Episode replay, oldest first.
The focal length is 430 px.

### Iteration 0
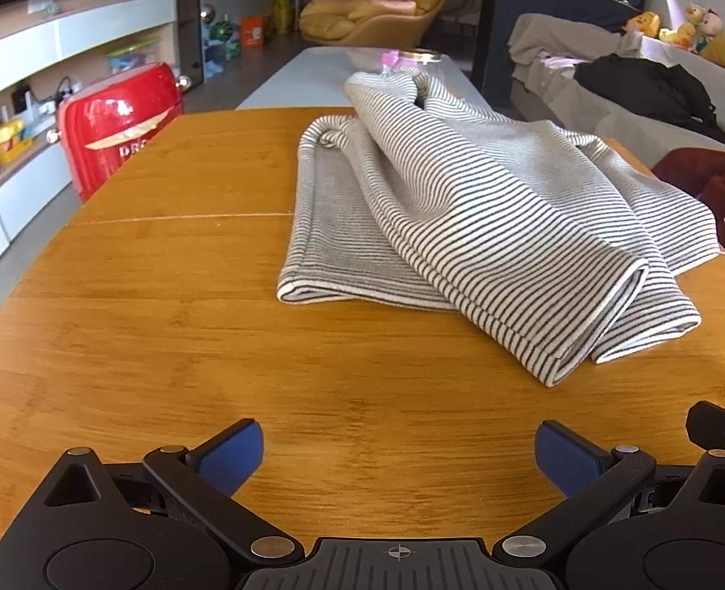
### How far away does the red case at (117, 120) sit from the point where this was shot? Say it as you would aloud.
sixty-two centimetres

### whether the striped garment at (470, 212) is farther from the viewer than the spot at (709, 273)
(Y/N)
N

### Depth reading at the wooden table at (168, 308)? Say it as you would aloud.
twenty-two centimetres

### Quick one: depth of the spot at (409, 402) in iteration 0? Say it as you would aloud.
eighteen centimetres

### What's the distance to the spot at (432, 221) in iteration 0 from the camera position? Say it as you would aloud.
twenty-three centimetres


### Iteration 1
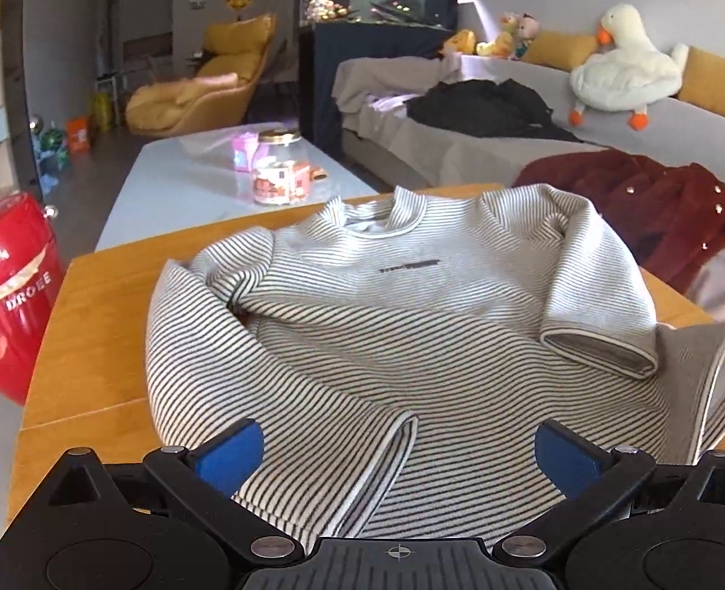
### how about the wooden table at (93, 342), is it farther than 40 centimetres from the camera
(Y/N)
N

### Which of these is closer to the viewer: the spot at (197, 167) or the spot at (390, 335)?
the spot at (390, 335)

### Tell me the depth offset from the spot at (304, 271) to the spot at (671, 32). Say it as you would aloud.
eighty-one centimetres

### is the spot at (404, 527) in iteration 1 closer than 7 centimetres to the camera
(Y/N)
N

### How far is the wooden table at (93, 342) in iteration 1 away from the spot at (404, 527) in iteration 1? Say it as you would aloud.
twenty-eight centimetres


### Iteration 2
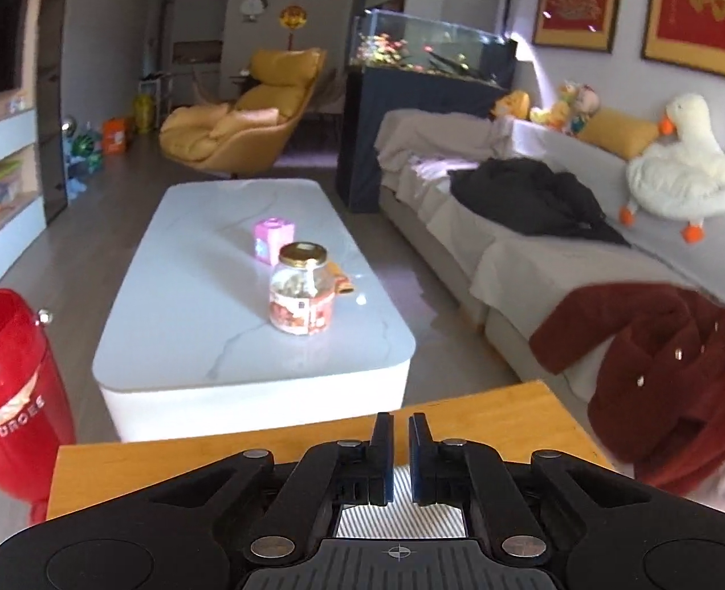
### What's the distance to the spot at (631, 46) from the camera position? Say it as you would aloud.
one hundred forty-eight centimetres

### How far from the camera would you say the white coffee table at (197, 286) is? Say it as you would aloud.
eighty-nine centimetres

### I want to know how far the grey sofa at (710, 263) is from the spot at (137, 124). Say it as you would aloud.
five hundred seventy-eight centimetres

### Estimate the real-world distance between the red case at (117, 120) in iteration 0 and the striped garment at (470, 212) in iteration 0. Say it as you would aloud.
sixty-eight centimetres


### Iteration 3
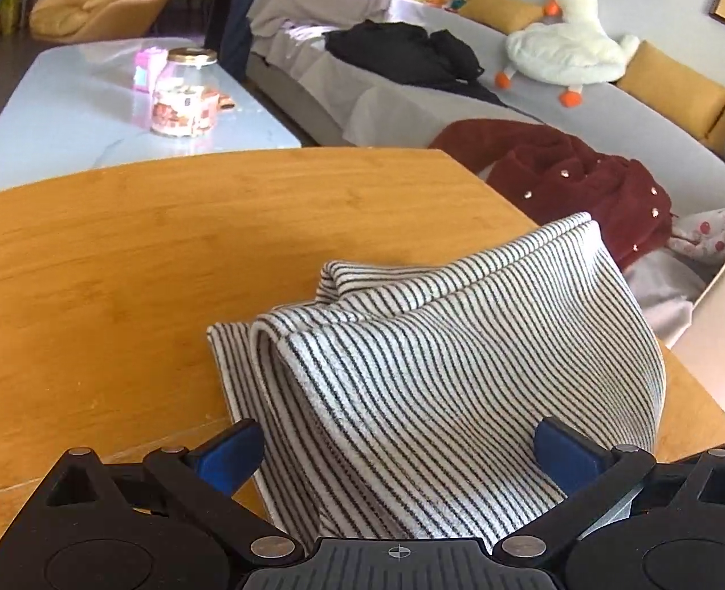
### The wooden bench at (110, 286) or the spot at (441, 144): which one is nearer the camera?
the wooden bench at (110, 286)

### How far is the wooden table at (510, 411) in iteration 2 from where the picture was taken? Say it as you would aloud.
forty-eight centimetres

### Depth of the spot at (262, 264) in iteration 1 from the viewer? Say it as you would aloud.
thirty-one centimetres

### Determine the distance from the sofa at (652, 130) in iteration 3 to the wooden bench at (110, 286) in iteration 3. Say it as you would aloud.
one hundred fifty-three centimetres

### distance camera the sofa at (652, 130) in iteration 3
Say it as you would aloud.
one hundred eleven centimetres

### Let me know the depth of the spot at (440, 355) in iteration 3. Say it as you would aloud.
fourteen centimetres

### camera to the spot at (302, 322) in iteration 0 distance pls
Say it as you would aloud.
twenty-two centimetres

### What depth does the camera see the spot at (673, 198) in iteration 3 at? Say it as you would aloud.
one hundred eight centimetres

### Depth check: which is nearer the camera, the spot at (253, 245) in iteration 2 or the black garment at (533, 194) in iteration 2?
the spot at (253, 245) in iteration 2

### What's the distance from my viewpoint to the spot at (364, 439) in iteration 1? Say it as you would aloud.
twenty centimetres

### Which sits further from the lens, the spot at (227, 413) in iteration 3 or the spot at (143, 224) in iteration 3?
the spot at (143, 224) in iteration 3

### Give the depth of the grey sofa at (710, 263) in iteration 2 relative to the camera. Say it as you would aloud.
one hundred six centimetres

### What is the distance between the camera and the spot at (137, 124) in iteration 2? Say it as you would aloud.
four hundred sixty-three centimetres

